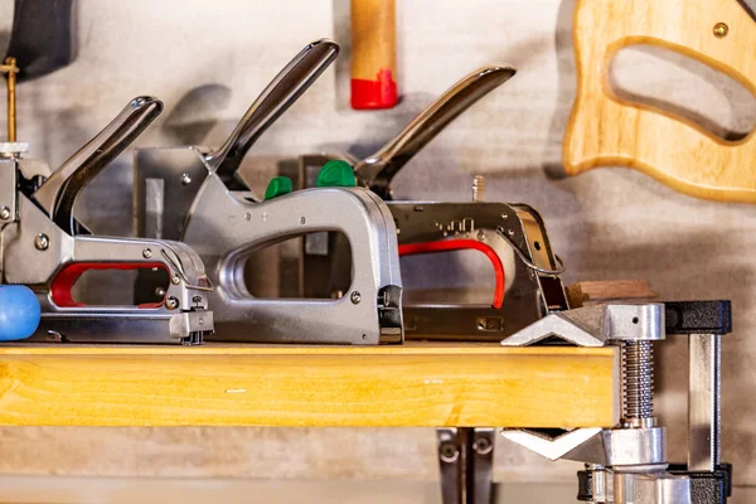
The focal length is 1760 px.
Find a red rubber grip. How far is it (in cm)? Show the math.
Pixel: (463, 247)
Edge pixels: (400, 245), (504, 276)
Apparent span = √((504 - 400)² + (276 - 245)²) = 109 px
True span ≈ 6.6 cm
Depth = focal length × true span / apparent span = 1760 × 6.6 / 109 = 106.6 cm
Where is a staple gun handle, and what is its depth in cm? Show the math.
Pixel: (427, 127)
Edge pixels: (362, 184), (508, 66)
Apparent span = √((508 - 362)² + (184 - 66)²) = 188 px
True span ≈ 11.7 cm
Depth = focal length × true span / apparent span = 1760 × 11.7 / 188 = 109.5 cm
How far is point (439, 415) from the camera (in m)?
0.943
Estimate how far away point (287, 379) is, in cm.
95.6
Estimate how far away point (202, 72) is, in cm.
121.7
